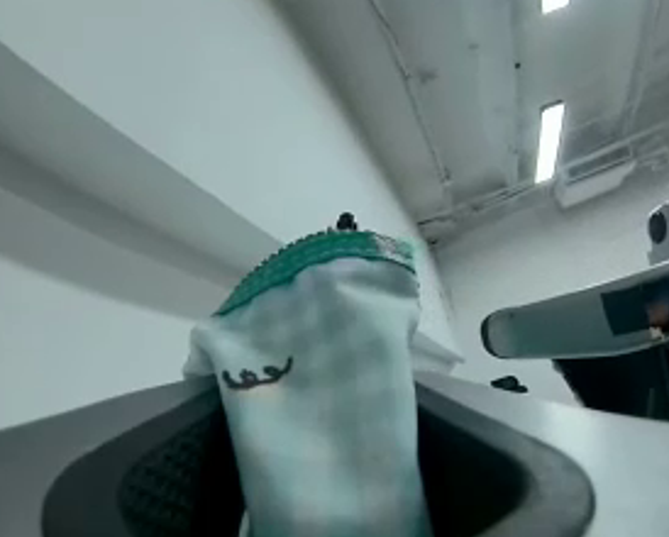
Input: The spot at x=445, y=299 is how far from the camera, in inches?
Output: about 177.9 in
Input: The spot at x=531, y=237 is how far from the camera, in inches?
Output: about 190.2 in
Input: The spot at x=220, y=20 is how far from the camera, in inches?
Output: about 32.0 in
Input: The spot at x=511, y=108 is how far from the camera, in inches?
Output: about 124.8 in
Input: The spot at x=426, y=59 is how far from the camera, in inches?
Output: about 99.2 in
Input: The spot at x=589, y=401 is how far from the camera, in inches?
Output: about 7.7 in
